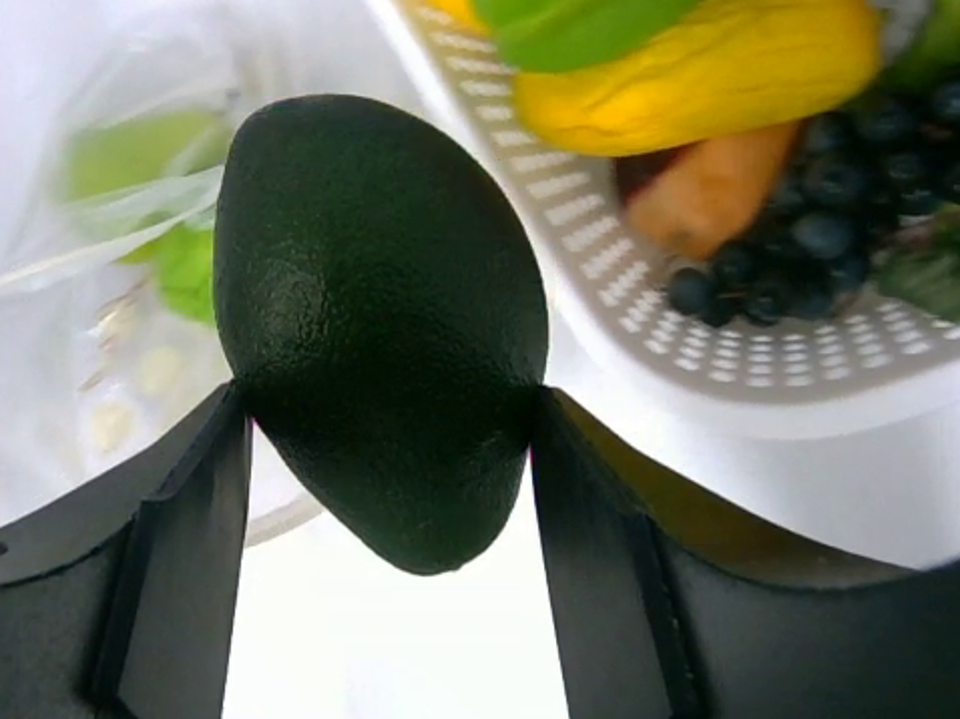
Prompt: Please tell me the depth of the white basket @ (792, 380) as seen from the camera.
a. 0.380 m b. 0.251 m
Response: b.

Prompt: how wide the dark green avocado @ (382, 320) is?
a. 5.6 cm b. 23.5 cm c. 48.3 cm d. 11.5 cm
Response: a.

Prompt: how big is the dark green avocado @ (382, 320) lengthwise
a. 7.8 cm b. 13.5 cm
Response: a.

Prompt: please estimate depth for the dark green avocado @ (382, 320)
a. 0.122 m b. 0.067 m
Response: a.

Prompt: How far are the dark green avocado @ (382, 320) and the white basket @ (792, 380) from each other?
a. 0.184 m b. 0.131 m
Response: a.

